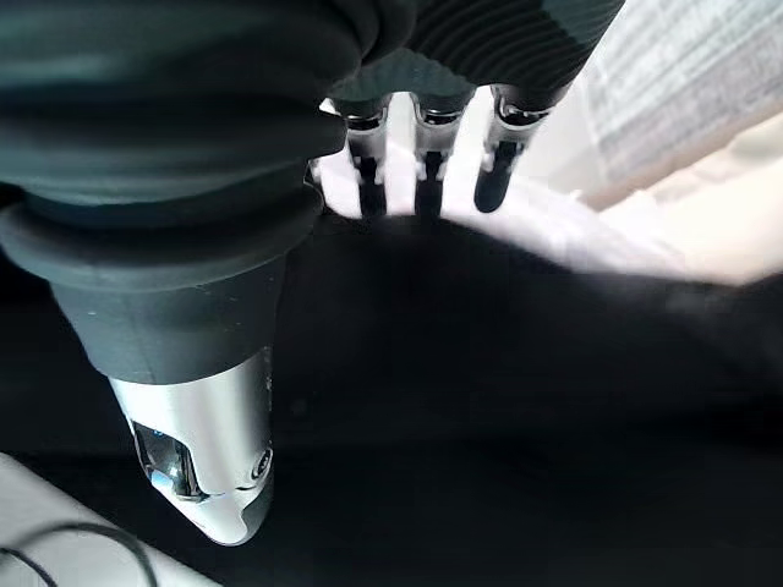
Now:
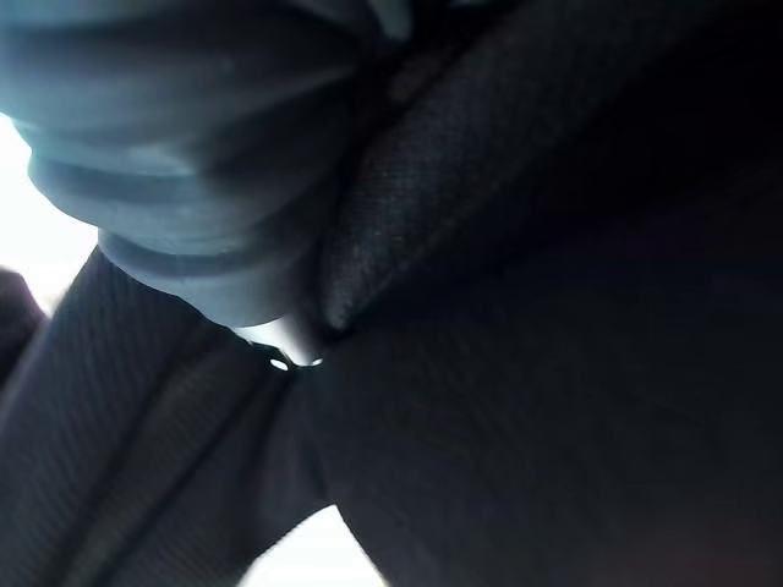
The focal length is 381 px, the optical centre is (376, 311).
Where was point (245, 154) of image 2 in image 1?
moved
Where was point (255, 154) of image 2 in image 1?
moved
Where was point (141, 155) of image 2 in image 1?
moved
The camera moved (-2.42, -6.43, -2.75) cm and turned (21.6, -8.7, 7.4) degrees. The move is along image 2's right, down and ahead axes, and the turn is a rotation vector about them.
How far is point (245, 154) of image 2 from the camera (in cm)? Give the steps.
In image 1: it moved, so can't triangulate
Estimated depth ≈ 4.8 cm
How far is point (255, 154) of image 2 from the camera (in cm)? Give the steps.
In image 1: it moved, so can't triangulate
Estimated depth ≈ 5.0 cm
